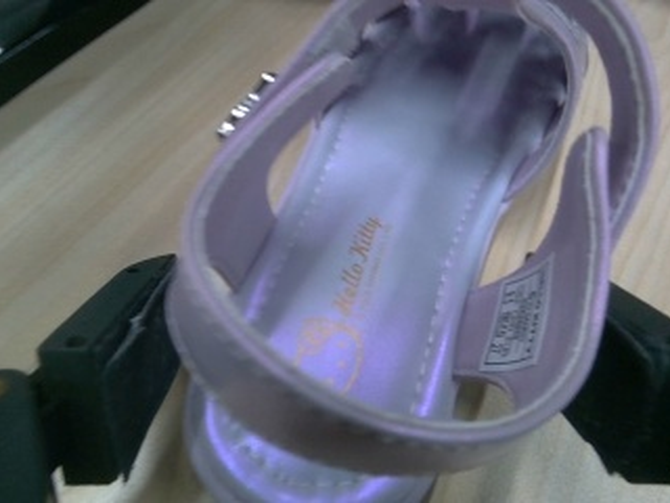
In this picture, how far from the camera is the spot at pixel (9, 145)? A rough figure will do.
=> 13 centimeters
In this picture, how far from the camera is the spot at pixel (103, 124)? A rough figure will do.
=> 14 centimeters
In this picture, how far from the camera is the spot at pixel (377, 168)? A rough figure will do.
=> 12 centimeters
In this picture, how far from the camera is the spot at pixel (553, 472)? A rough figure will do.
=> 10 centimeters
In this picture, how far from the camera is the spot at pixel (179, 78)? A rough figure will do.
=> 16 centimeters
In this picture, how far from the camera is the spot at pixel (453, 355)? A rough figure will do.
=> 10 centimeters
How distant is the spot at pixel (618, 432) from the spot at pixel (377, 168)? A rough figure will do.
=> 7 centimeters
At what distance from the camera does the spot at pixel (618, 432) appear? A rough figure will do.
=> 7 centimeters
